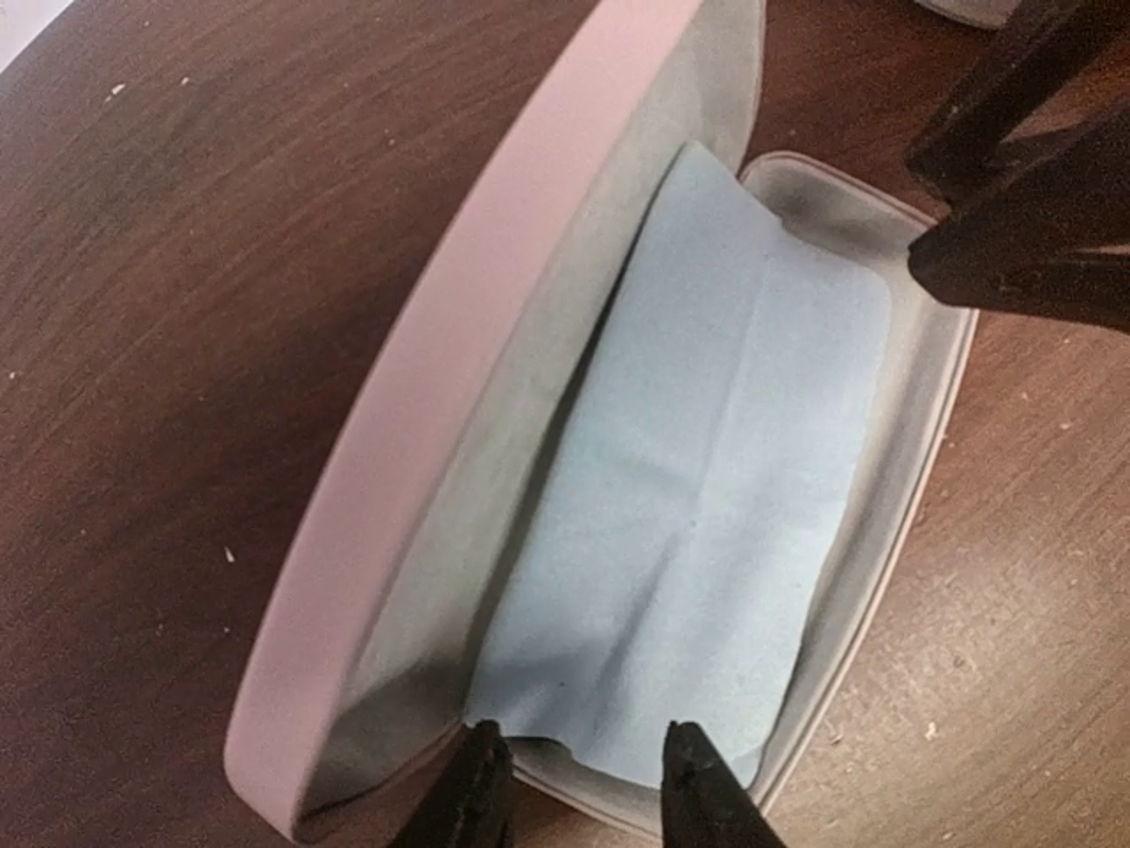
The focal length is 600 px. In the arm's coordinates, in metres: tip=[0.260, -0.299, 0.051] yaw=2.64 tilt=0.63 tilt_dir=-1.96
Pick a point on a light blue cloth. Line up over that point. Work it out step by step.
Light blue cloth: at (657, 599)
Where the gripper would land: (596, 714)
Error right in the picture ≈ 0.012 m
Error up in the picture ≈ 0.025 m
Picture right, in the arm's axes = (cos(yaw), sin(yaw)) = (cos(2.64), sin(2.64)) = (-0.877, 0.481)
Picture up, in the arm's axes = (-sin(yaw), cos(yaw)) = (-0.481, -0.877)
Move = error right × picture right + error up × picture up = 0.012 × (-0.877, 0.481) + 0.025 × (-0.481, -0.877) = (-0.023, -0.016) m
Goal = tip + move = (0.260, -0.299) + (-0.023, -0.016) = (0.237, -0.315) m
Distance to move = √((-0.023)² + (-0.016)²) = 0.028 m
Lined up before the move (within 0.02 m)? 0.028 ≥ 0.02, so no
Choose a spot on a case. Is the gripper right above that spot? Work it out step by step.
Case: at (394, 573)
Where the gripper would land: (596, 714)
Error right in the picture ≈ -0.017 m
Error up in the picture ≈ 0.032 m
Picture right, in the arm's axes = (cos(yaw), sin(yaw)) = (cos(2.64), sin(2.64)) = (-0.877, 0.481)
Picture up, in the arm's axes = (-sin(yaw), cos(yaw)) = (-0.481, -0.877)
Move = error right × picture right + error up × picture up = -0.017 × (-0.877, 0.481) + 0.032 × (-0.481, -0.877) = (0.000, -0.036) m
Goal = tip + move = (0.260, -0.299) + (0.000, -0.036) = (0.260, -0.335) m
Distance to move = √(0.000² + (-0.036)²) = 0.036 m
Lined up (within 0.02 m)? 0.036 ≥ 0.02, so no
